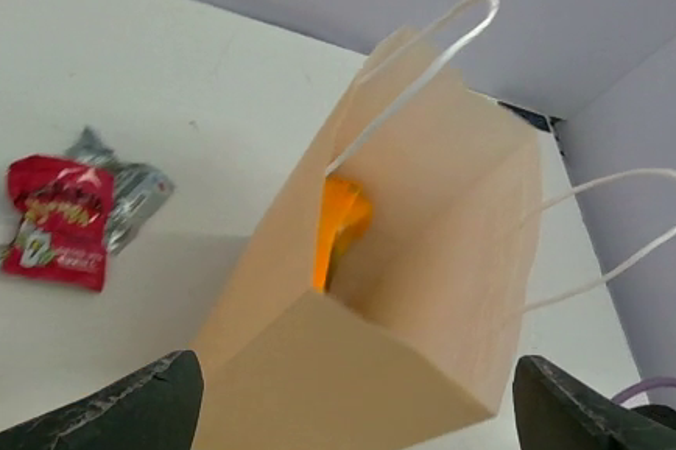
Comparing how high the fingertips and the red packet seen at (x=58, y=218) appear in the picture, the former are lower.
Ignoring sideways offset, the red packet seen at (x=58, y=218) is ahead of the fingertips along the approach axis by 259 mm.
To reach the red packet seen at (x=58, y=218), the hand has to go left.
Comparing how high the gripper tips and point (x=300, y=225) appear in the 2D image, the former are lower.
